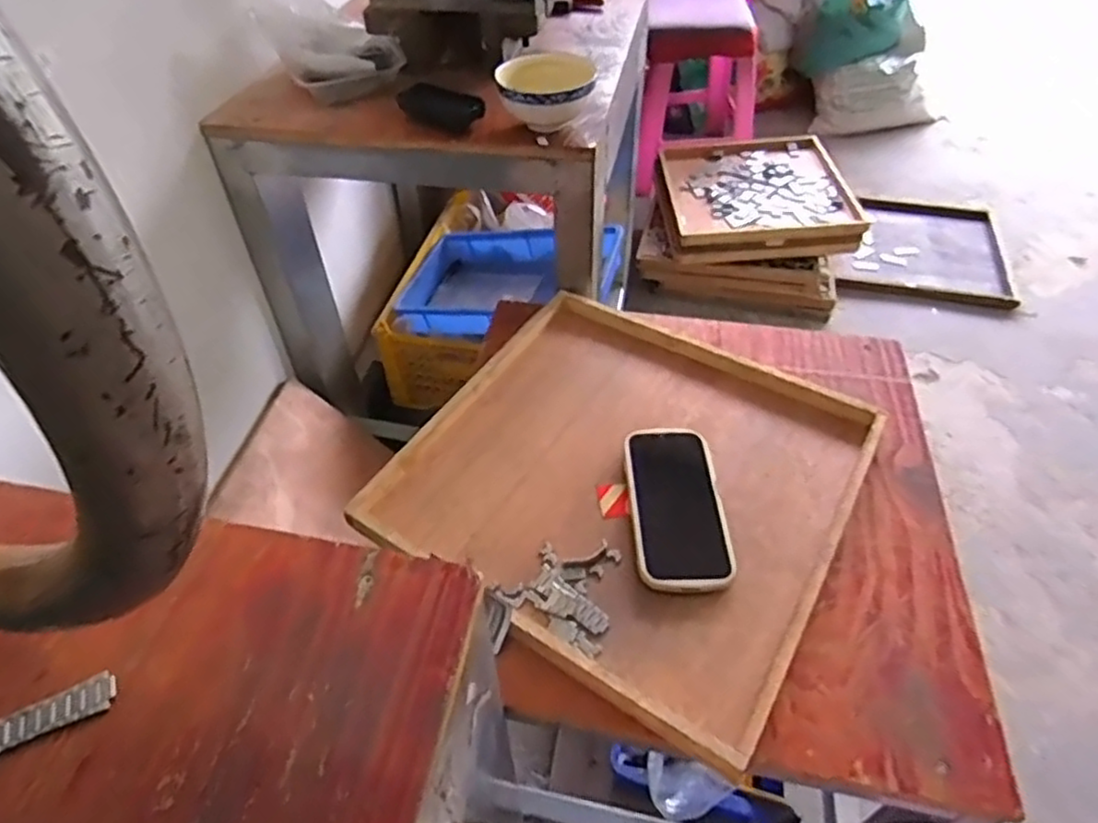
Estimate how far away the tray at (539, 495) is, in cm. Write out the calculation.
Edges: (346, 508), (783, 684)
Physical size ≈ 47.9 cm
Size in pixels = √((783 − 346)² + (684 − 508)²) = 471 px
Focal length ≈ 690 px
Distance from the camera = focal length × physical size / size in pixels = 690 × 47.9 / 471 = 70.2 cm
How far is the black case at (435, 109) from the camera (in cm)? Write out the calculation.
Edges: (397, 94), (484, 116)
Physical size ≈ 10.7 cm
Size in pixels = √((484 − 397)² + (116 − 94)²) = 90 px
Distance from the camera = focal length × physical size / size in pixels = 690 × 10.7 / 90 = 82.0 cm
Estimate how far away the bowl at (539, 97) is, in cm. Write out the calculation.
Edges: (493, 76), (597, 76)
Physical size ≈ 11.6 cm
Size in pixels = 597 − 493 = 104 px
Distance from the camera = focal length × physical size / size in pixels = 690 × 11.6 / 104 = 77.0 cm
